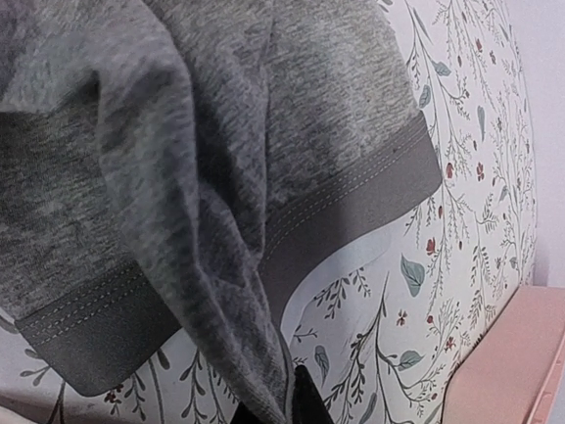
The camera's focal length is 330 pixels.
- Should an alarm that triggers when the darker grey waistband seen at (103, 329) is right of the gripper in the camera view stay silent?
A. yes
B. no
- A
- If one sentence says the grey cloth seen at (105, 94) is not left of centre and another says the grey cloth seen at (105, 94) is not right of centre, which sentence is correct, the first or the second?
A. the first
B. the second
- B
